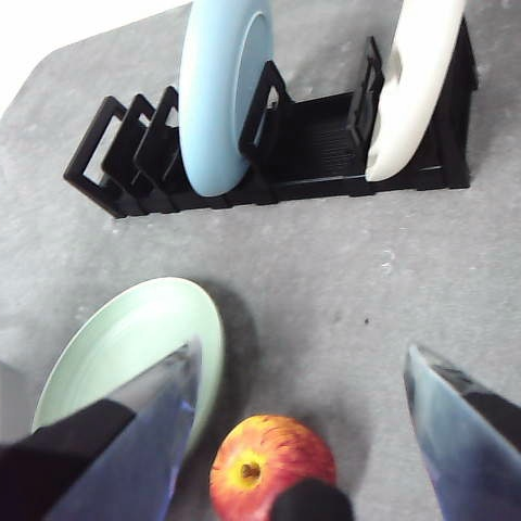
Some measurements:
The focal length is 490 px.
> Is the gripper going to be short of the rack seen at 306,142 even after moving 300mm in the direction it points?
Yes.
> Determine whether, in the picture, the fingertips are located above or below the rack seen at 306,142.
Below.
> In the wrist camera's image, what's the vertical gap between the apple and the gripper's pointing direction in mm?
135mm down.
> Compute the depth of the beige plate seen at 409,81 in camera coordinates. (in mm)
281mm.
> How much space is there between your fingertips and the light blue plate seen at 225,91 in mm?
271mm.
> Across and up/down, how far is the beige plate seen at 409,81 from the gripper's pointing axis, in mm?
61mm right, 66mm up.
